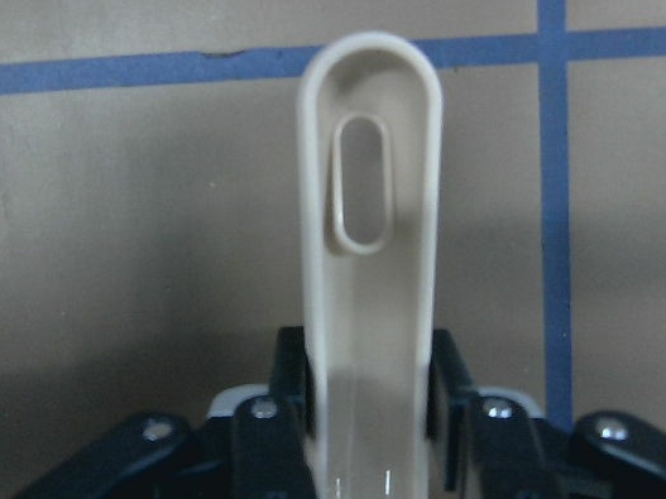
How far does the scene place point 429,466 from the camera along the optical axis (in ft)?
0.54

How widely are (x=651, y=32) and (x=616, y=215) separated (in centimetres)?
6.4

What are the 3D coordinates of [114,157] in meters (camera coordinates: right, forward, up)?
(-0.074, 0.196, 0.031)

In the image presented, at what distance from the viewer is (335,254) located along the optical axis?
0.500ft

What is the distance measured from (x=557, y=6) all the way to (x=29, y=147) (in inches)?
7.30

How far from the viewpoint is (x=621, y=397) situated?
215mm

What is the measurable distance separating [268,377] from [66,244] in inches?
3.29

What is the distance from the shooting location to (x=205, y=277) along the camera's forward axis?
0.663 ft

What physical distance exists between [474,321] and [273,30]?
122mm

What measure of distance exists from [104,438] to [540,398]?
0.533 feet

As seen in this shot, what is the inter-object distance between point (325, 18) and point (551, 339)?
137mm

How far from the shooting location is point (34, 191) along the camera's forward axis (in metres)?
0.20

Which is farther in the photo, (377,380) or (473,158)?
(473,158)

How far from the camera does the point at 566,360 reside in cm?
21.2

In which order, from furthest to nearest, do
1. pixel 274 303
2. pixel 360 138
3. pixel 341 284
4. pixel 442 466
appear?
pixel 274 303, pixel 360 138, pixel 341 284, pixel 442 466

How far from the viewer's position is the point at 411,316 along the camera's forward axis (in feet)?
0.49

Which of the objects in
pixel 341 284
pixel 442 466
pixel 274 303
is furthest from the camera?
pixel 274 303

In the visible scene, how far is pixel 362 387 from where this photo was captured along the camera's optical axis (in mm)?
158

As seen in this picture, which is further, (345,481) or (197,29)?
(197,29)

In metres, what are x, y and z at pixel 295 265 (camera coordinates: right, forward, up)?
(-0.013, 0.205, -0.006)

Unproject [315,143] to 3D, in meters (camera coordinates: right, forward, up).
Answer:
(-0.004, 0.133, 0.024)

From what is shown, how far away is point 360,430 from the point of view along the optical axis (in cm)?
16.1

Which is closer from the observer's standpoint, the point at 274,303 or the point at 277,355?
the point at 277,355
